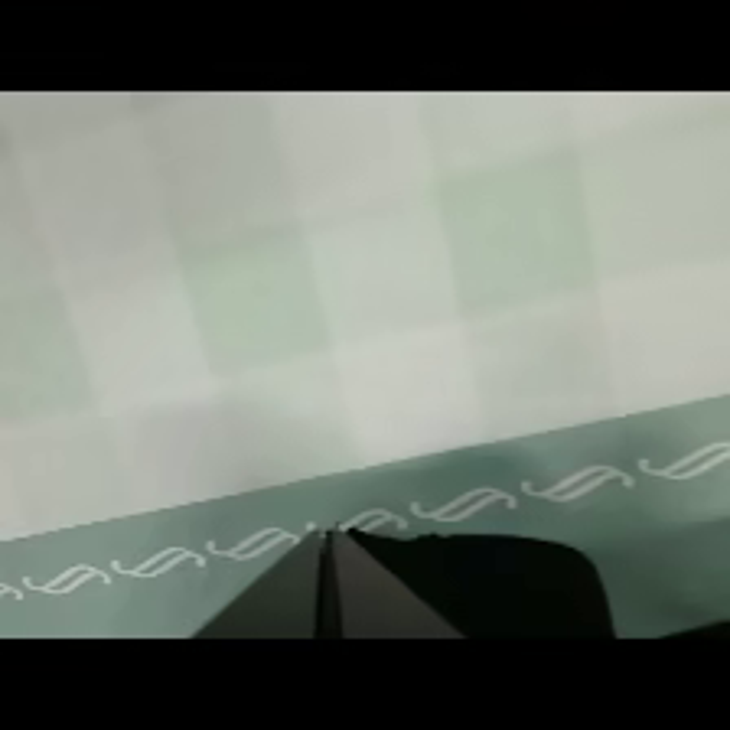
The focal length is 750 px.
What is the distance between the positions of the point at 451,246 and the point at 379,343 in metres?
0.04

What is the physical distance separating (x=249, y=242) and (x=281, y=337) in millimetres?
32

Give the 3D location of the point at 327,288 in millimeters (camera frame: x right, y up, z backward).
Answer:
(3, 37, -235)

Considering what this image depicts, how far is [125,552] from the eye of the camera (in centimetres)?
26.9

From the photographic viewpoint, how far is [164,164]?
0.23 metres

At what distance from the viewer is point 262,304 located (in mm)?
239

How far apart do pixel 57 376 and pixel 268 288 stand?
7.9 cm

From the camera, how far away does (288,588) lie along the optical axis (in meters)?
0.15

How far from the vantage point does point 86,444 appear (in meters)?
0.26

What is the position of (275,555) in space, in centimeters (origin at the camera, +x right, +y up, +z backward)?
(-1.5, -5.3, -26.1)

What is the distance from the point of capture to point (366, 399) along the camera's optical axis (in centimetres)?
24.4

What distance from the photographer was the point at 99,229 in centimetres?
23.6

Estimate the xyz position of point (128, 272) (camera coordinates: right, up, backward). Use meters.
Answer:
(-0.060, 0.043, -0.239)

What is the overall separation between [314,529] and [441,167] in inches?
4.89

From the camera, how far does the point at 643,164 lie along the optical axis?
214mm

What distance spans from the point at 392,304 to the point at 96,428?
0.11 meters

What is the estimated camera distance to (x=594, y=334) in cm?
23.0

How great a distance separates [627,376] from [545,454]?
0.04 meters
